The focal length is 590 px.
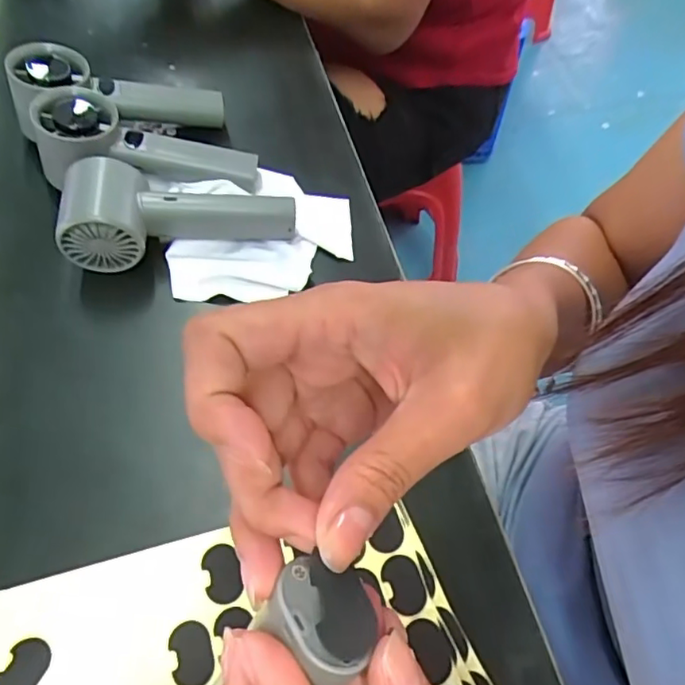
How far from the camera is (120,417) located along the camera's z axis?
365 mm

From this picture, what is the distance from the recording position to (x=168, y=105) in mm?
473

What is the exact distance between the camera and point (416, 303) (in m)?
0.173

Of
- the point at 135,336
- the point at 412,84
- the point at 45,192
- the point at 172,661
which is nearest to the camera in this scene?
the point at 172,661

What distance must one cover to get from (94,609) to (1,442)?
0.115m

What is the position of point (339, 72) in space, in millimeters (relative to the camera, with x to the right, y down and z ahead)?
(-3, -303, 664)

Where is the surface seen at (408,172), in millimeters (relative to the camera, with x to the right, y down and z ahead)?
(97, -249, 861)

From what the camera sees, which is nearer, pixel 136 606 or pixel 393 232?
pixel 136 606

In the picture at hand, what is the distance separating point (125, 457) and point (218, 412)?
0.226m

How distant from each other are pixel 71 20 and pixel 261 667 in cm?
63.8

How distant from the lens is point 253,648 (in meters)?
0.153

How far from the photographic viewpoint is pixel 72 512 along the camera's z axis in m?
0.324

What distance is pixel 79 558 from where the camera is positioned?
0.998 ft

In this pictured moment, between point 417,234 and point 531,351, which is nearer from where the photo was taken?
point 531,351

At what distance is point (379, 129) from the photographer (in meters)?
0.748

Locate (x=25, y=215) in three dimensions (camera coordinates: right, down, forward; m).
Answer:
(-0.228, -0.091, 0.425)

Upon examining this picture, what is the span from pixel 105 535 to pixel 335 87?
21.31 inches

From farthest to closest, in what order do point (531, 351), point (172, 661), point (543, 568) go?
point (543, 568) → point (172, 661) → point (531, 351)

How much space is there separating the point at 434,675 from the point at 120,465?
0.205 meters

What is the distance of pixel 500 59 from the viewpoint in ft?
2.679

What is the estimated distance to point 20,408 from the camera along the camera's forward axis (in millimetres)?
354

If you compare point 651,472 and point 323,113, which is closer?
point 651,472

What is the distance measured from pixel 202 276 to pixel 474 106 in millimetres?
579
